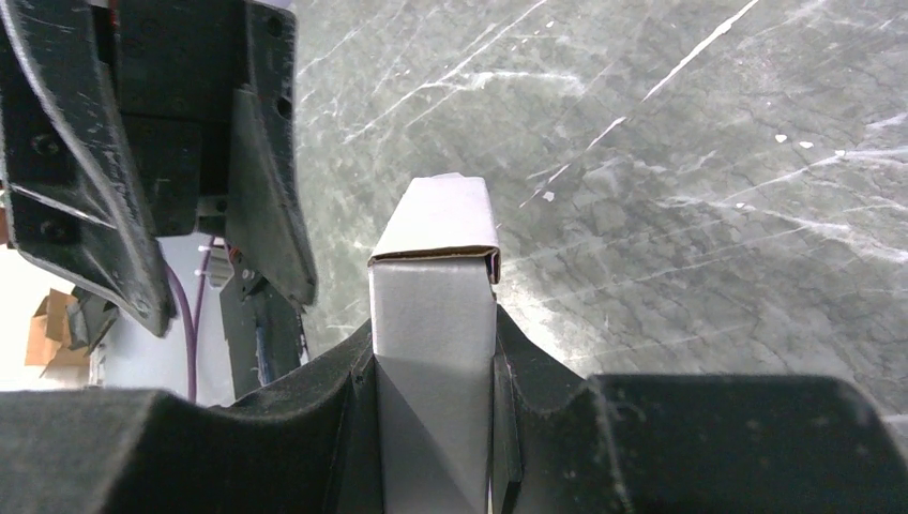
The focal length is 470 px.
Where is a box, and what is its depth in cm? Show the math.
Location: (433, 262)
Edges: (374, 344), (494, 344)
Size in the image = 494 - 374 = 120 px
Physical size ≈ 2.5 cm
Depth = focal length × physical size / size in the image = 470 × 2.5 / 120 = 9.8 cm
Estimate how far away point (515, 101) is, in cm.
32.7
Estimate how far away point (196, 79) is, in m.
0.183
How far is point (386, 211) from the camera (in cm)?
38.8
